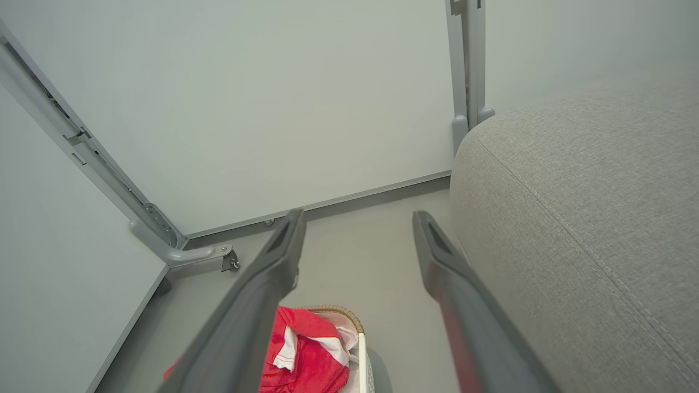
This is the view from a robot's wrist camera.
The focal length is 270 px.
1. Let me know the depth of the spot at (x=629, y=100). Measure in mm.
Around 316 mm
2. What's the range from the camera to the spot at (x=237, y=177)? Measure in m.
Around 0.799 m
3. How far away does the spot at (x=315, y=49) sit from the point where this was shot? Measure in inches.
Around 24.0 in
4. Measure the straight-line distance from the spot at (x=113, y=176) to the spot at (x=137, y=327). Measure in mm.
Around 447 mm
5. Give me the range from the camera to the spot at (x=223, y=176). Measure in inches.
Around 31.3 in
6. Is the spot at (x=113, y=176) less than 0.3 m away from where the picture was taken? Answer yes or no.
No
